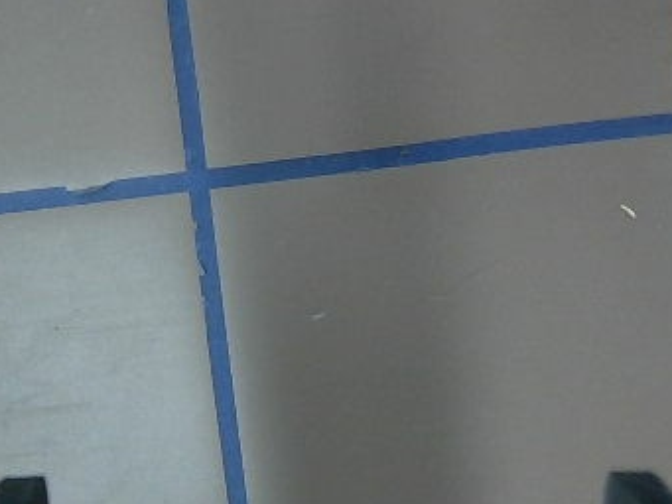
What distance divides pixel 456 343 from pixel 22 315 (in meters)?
0.21

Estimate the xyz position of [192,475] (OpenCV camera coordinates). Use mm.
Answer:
(-73, 113, 460)

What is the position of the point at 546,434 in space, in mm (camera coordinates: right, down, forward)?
(106, 92, 474)

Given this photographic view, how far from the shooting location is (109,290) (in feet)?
1.46

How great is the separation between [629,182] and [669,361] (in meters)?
0.09

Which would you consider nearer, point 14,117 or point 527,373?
point 14,117

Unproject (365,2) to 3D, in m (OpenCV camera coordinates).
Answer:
(0.013, -0.116, 0.436)

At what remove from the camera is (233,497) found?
46.4cm

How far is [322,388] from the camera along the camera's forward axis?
0.46 metres

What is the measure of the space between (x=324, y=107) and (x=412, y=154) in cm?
4.8

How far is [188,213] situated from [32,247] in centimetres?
7.8

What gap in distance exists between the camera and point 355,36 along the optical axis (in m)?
0.44

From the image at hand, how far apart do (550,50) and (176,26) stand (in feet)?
0.58

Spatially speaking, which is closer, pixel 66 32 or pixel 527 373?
pixel 66 32

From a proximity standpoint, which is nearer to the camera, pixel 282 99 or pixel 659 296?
pixel 282 99

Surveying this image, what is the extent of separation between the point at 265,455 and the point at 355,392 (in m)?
0.06

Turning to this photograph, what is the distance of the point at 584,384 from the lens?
47.2 cm

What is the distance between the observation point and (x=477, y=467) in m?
0.47

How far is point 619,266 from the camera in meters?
0.47

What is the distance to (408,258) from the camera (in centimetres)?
45.5

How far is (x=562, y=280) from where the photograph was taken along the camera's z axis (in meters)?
0.46
